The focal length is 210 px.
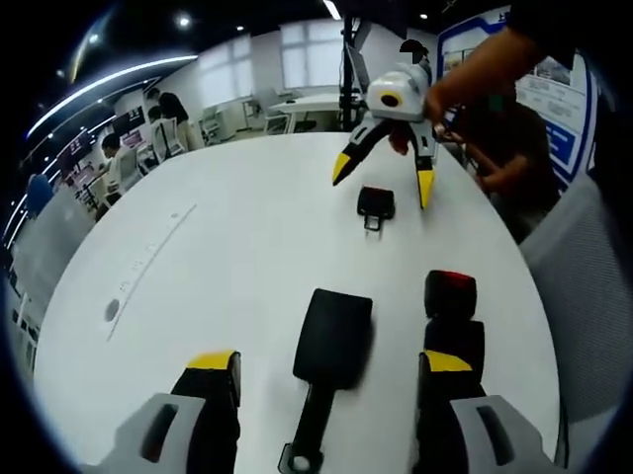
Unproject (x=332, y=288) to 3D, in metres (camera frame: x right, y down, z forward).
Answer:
(0.007, 0.036, 0.203)

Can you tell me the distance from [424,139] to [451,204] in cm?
12.2

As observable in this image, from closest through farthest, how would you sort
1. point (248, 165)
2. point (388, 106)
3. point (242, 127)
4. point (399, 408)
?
point (399, 408) < point (388, 106) < point (248, 165) < point (242, 127)

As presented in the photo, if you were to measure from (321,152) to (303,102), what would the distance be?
5.359 feet

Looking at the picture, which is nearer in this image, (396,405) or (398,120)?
(396,405)

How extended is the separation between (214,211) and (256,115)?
14.082ft

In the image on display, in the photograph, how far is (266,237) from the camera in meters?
0.261

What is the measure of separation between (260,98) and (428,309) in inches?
94.58

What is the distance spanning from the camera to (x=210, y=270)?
229 mm

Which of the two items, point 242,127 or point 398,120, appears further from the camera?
point 242,127

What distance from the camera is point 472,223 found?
26.0 centimetres

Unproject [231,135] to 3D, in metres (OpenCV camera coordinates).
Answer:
(-1.934, -2.403, 3.535)

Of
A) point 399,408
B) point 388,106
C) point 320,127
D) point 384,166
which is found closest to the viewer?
point 399,408

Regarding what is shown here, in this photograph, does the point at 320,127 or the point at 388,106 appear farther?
the point at 320,127

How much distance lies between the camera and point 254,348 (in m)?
0.163

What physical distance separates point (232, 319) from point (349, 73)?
921 mm

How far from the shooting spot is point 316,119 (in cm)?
209.4

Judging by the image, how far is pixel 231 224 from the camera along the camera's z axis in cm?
28.8

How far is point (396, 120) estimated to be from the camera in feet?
0.825

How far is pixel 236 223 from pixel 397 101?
0.912 ft

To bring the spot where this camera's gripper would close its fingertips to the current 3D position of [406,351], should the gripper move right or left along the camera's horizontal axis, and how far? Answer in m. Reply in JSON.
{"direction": "right", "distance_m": 0.064}

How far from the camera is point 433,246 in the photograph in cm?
23.3

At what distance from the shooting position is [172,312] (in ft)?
0.612

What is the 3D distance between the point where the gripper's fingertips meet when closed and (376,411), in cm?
7.2

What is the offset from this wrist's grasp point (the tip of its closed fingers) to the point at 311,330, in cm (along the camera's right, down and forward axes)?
(-1.4, -0.1, 3.0)

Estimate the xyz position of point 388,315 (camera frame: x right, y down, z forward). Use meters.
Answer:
(0.057, 0.058, 0.178)

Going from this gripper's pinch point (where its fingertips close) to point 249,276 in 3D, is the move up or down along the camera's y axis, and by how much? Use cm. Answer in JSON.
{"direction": "up", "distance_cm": 3.1}
